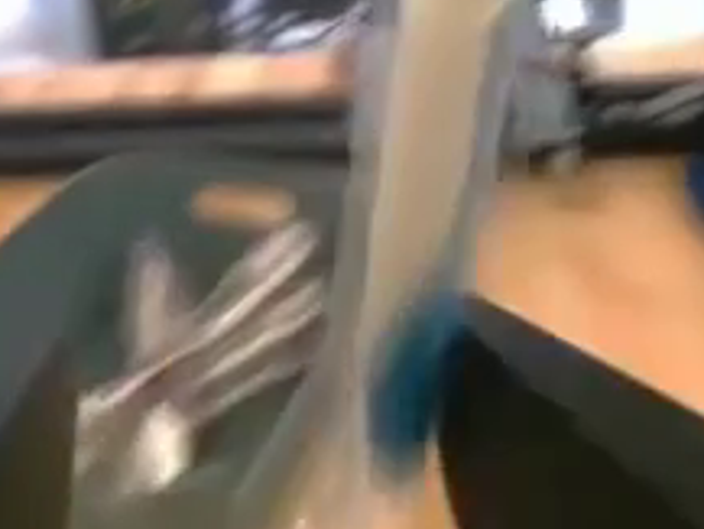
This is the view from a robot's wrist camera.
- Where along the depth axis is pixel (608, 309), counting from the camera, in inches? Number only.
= 20.4
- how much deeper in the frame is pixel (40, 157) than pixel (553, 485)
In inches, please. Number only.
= 22.2
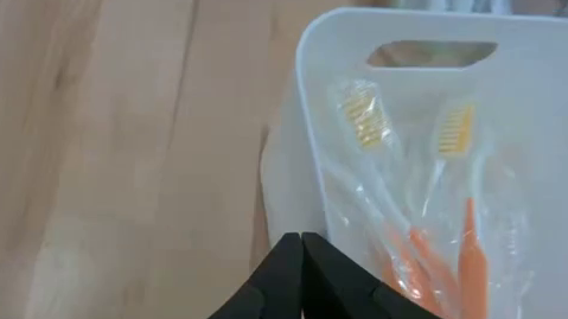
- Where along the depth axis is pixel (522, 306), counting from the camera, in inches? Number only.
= 8.0
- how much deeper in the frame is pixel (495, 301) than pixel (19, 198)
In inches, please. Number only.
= 1.7
